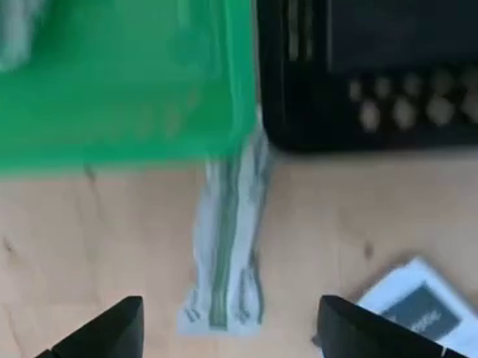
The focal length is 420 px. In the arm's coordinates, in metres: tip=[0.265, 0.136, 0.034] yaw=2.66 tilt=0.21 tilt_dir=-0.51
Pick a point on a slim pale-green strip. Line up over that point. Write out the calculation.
Slim pale-green strip: at (225, 252)
Going straight down, the gripper lands at: (244, 253)
Error right in the image ≈ -0.007 m
Error up in the image ≈ 0.000 m
Image right, in the arm's axes = (cos(yaw), sin(yaw)) = (cos(2.66), sin(2.66)) = (-0.886, 0.463)
Image up, in the arm's axes = (-sin(yaw), cos(yaw)) = (-0.463, -0.886)
Move = error right × image right + error up × image up = -0.007 × (-0.886, 0.463) + 0.000 × (-0.463, -0.886) = (0.006, -0.003) m
Target = tip + move = (0.265, 0.136) + (0.006, -0.003) = (0.271, 0.133) m
Length of the move = √(0.006² + (-0.003)²) = 0.007 m
Lined up before moving (within 0.02 m)? 0.007 < 0.02, so yes
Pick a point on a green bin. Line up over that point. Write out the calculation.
Green bin: at (0, 30)
Going straight down, the gripper lands at: (244, 253)
Error right in the image ≈ -0.073 m
Error up in the image ≈ 0.071 m
Image right, in the arm's axes = (cos(yaw), sin(yaw)) = (cos(2.66), sin(2.66)) = (-0.886, 0.463)
Image up, in the arm's axes = (-sin(yaw), cos(yaw)) = (-0.463, -0.886)
Move = error right × image right + error up × image up = -0.073 × (-0.886, 0.463) + 0.071 × (-0.463, -0.886) = (0.032, -0.097) m
Target = tip + move = (0.265, 0.136) + (0.032, -0.097) = (0.297, 0.039) m
Length of the move = √(0.032² + (-0.097)²) = 0.102 m
Lined up before moving (within 0.02 m)? 0.102 ≥ 0.02, so no
